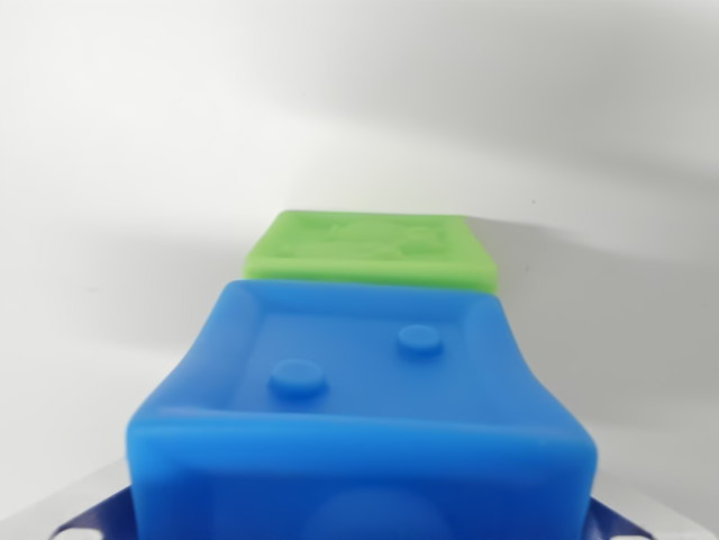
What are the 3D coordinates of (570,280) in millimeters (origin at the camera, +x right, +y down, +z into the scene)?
(61, 3, 173)

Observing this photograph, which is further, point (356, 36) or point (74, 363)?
point (74, 363)

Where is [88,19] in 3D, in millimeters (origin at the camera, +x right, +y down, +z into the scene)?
(-75, -67, 153)

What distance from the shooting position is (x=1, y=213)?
16.8 cm

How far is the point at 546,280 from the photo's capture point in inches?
6.82

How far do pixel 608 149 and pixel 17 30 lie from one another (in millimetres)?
165

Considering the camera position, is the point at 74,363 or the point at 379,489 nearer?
the point at 379,489

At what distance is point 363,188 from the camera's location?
16.6 cm

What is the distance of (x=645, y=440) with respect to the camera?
0.19 m

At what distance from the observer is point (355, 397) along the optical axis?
0.254 ft

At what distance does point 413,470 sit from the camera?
70 millimetres

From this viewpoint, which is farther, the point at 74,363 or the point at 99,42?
the point at 74,363

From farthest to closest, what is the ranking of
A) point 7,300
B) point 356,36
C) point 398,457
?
point 7,300 > point 356,36 > point 398,457

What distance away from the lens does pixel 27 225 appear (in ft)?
0.56

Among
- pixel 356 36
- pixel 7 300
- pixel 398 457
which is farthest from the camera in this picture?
pixel 7 300

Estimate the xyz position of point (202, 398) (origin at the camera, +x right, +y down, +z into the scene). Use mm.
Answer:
(-22, 17, 75)

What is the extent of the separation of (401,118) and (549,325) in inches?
3.07

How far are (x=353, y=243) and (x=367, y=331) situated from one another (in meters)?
0.04

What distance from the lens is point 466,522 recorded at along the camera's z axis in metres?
0.07

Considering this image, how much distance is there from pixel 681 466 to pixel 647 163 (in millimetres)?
103

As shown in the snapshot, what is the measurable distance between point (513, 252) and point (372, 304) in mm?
82

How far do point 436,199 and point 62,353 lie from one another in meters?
0.13

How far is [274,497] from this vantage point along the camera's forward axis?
72 mm
